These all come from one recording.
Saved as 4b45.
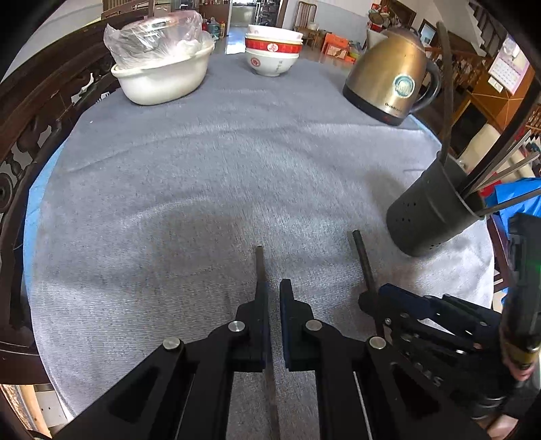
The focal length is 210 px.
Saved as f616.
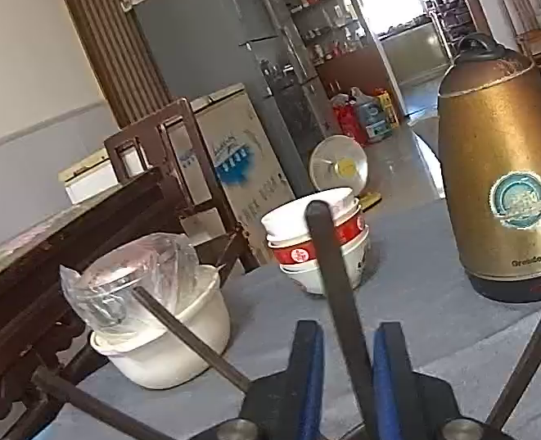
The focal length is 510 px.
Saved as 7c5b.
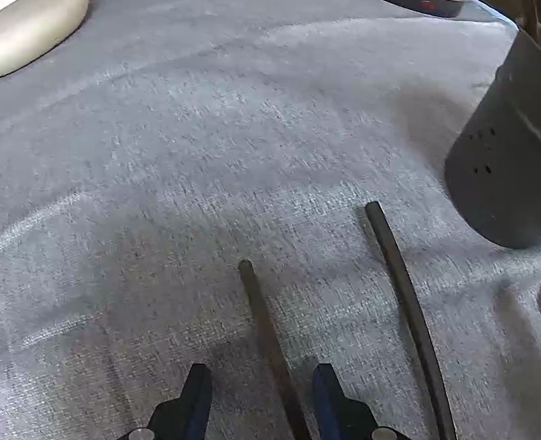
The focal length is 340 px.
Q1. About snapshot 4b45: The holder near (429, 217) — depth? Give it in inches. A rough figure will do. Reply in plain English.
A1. Roughly 6 in.

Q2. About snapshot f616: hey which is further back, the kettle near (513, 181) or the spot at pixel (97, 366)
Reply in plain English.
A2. That would be the spot at pixel (97, 366).

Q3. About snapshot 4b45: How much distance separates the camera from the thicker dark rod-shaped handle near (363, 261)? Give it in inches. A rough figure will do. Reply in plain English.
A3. 7 in.

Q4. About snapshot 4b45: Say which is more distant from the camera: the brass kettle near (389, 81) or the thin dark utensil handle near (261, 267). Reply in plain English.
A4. Looks like the brass kettle.

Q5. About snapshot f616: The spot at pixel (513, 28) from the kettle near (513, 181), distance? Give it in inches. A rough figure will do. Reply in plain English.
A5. 166 in

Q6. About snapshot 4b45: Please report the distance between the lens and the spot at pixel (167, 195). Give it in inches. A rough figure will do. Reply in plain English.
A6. It's about 7 in away.

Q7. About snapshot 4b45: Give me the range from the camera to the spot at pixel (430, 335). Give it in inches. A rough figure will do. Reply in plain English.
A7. The camera is 3 in from the spot at pixel (430, 335).

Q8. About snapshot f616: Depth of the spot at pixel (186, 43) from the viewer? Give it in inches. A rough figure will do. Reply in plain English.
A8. Estimated at 114 in.

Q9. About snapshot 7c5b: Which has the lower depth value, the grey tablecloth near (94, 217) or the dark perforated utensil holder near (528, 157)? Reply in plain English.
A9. Closer: the dark perforated utensil holder

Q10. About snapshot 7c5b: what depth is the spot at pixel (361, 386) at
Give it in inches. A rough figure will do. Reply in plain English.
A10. It's about 5 in away.

